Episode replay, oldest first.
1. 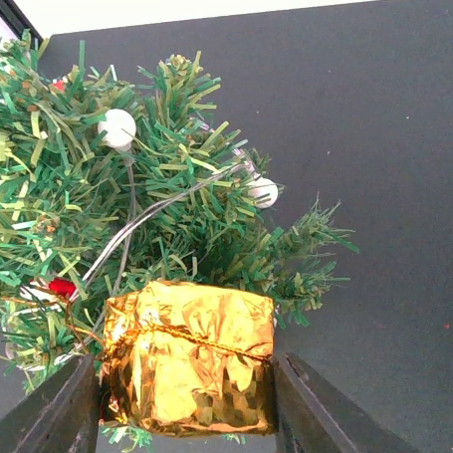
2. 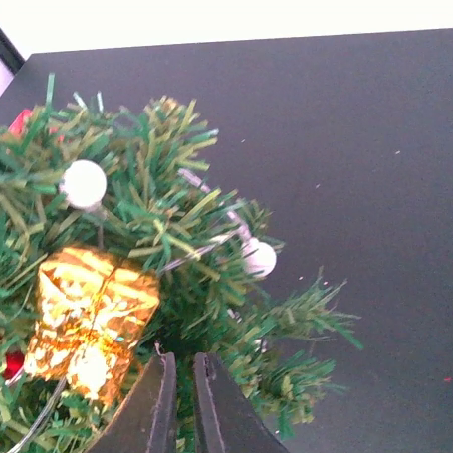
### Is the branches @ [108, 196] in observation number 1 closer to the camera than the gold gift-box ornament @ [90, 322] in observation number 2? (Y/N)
N

